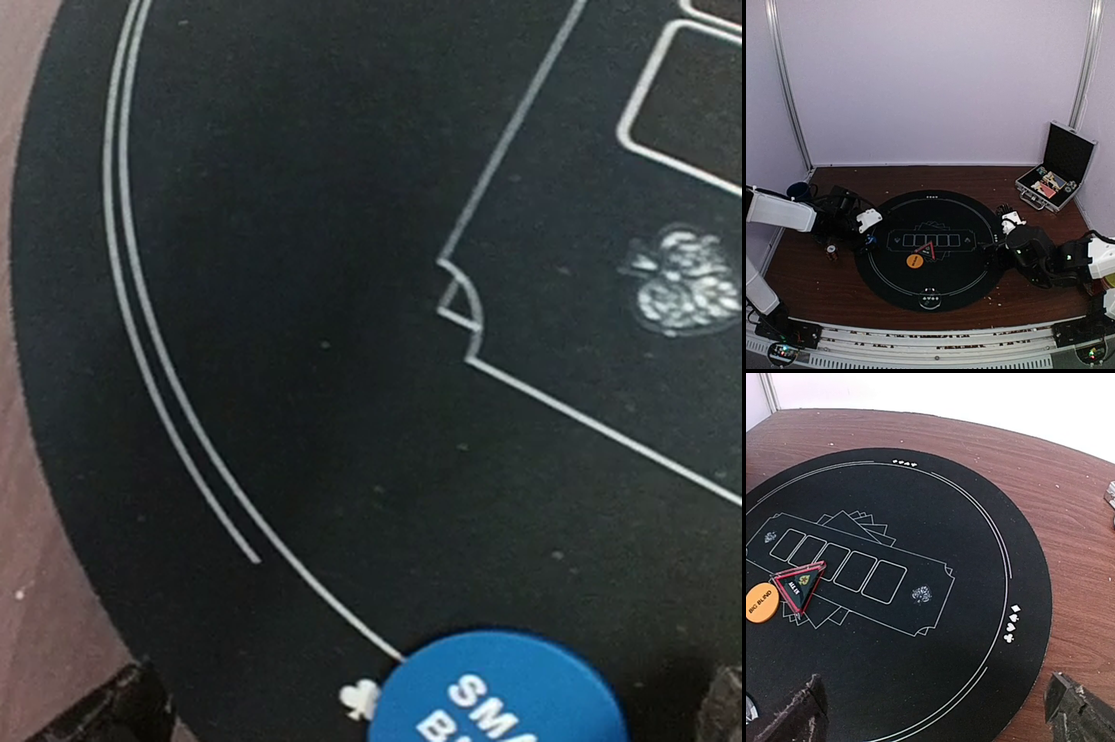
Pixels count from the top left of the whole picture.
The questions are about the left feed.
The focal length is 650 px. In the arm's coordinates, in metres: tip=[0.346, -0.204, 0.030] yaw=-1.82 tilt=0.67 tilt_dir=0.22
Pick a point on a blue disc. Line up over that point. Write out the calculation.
Blue disc: at (497, 733)
Where the gripper would land: (463, 686)
Offset right in the image: about 0.006 m
Offset up in the image: about -0.009 m
Image right, in the arm's axes = (cos(yaw), sin(yaw)) = (cos(-1.82), sin(-1.82)) = (-0.247, -0.969)
Image up, in the arm's axes = (-sin(yaw), cos(yaw)) = (0.969, -0.247)
Move = offset right * image right + offset up * image up = 0.006 * (-0.247, -0.969) + (-0.009) * (0.969, -0.247) = (-0.010, -0.004) m
Goal = tip + move = (0.346, -0.204) + (-0.010, -0.004) = (0.336, -0.208) m
Distance to move = sqrt((-0.010)^2 + (-0.004)^2) = 0.011 m
Lined up already (within 0.02 m)? 0.011 < 0.02, so yes
